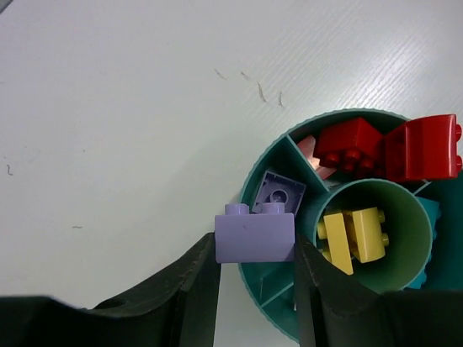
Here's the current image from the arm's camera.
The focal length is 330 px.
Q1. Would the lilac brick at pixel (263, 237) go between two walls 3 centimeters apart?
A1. Yes

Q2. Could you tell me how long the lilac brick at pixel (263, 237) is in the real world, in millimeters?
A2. 31 millimeters

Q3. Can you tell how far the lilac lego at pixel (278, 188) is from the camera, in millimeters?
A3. 240 millimeters

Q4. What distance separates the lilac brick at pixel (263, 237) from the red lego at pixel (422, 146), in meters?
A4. 0.100 meters

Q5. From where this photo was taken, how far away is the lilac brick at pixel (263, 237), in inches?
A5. 5.1 inches

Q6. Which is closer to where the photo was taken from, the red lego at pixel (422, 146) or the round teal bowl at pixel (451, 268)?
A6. The red lego

